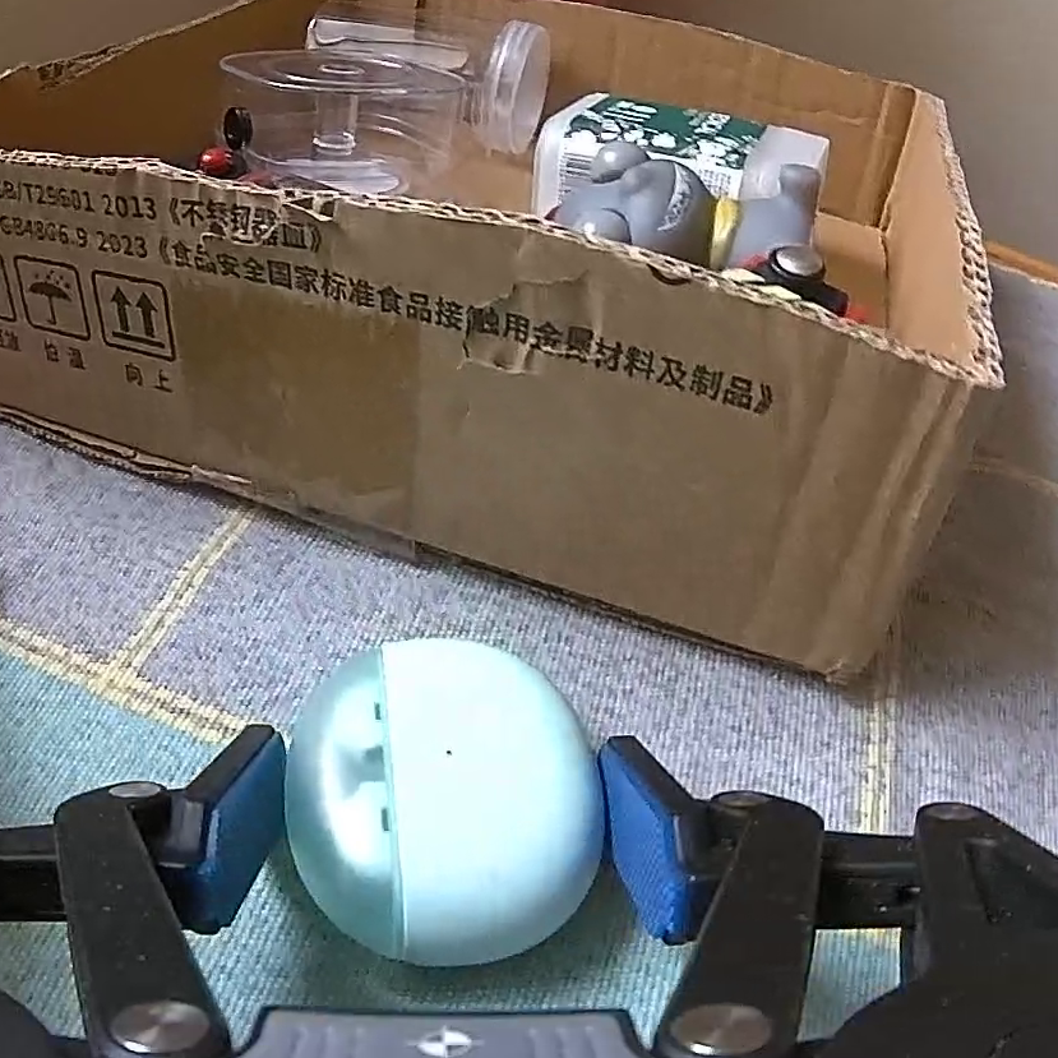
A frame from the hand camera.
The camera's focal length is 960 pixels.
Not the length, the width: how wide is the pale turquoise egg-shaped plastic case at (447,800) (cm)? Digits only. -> 4.4
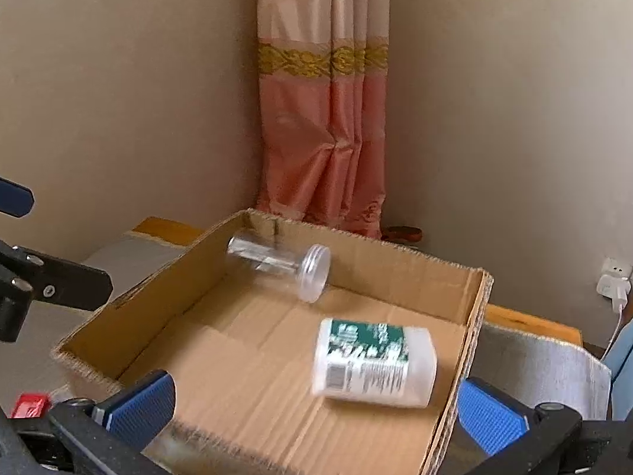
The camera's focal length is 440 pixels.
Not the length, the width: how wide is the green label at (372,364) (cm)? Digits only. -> 5.5
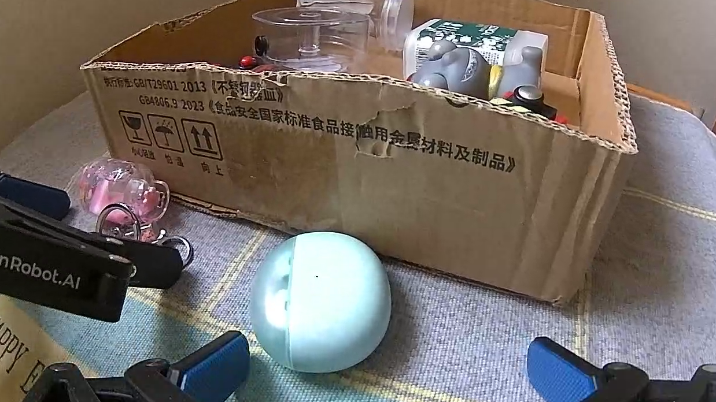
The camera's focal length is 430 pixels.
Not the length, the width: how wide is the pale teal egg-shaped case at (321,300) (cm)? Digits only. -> 5.0
